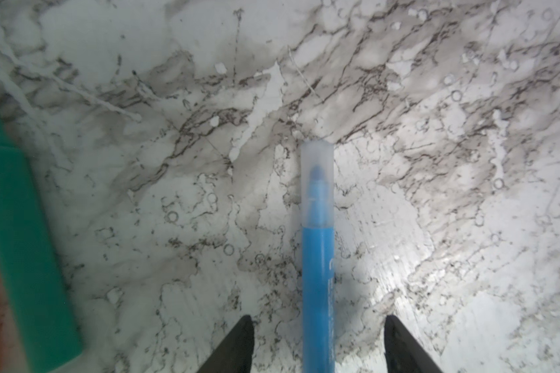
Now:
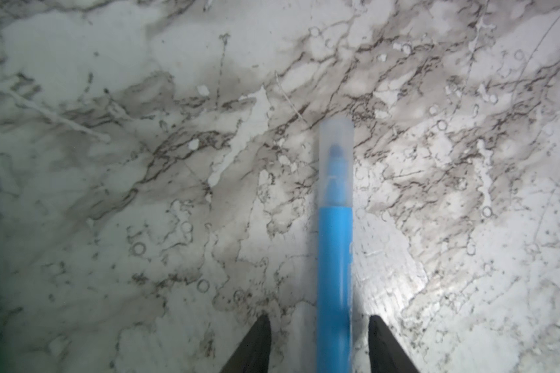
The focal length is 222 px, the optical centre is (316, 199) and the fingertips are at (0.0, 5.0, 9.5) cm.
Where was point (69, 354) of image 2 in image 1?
[124, 302]
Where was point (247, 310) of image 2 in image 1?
[267, 271]
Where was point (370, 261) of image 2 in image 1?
[379, 230]
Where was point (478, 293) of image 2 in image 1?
[484, 262]
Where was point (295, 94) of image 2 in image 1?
[307, 68]
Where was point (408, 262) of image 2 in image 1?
[416, 232]
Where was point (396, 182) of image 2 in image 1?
[407, 155]
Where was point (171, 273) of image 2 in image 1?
[201, 238]
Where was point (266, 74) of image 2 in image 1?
[280, 49]
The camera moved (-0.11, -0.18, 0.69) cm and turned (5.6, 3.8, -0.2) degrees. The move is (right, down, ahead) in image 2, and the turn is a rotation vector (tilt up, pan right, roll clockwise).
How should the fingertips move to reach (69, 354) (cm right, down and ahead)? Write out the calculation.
In image 1: (124, 302)
Lens distortion: small, but non-square pixels can throw off triangulation
Depth ≈ 8.9 cm
Right of the camera ≈ -9.9 cm
Down from the camera ≈ 5.8 cm
Offset = (right, down, depth) − fingertips = (-9.9, 5.8, 8.9) − (0.0, 5.0, 9.5) = (-9.9, 0.8, -0.6) cm
Between the fingers? no
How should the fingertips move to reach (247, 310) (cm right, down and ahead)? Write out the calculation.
In image 1: (267, 271)
Lens distortion: small, but non-square pixels can throw off triangulation
Depth ≈ 9.7 cm
Right of the camera ≈ -3.0 cm
Down from the camera ≈ 4.5 cm
Offset = (right, down, depth) − fingertips = (-3.0, 4.5, 9.7) − (0.0, 5.0, 9.5) = (-3.0, -0.5, 0.2) cm
Between the fingers? maybe
